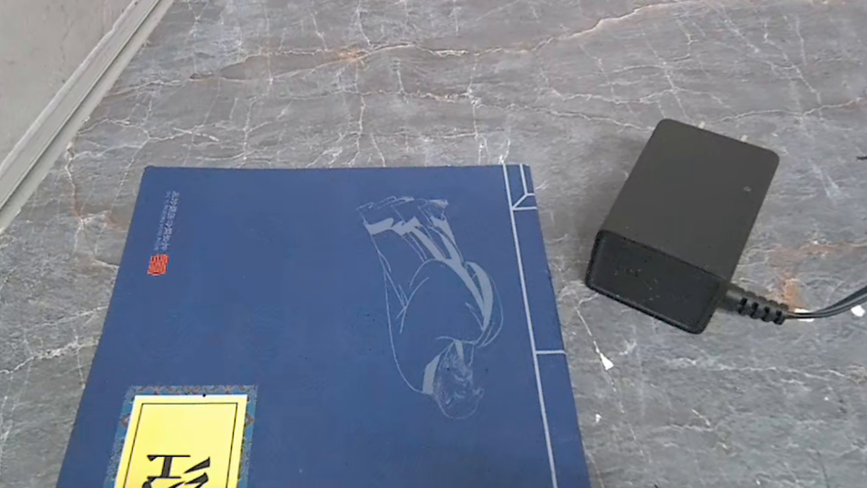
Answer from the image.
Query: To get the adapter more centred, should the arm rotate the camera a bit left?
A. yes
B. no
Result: B.
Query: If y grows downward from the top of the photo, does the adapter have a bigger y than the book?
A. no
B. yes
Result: A.
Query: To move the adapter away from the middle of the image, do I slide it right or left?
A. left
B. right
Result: B.
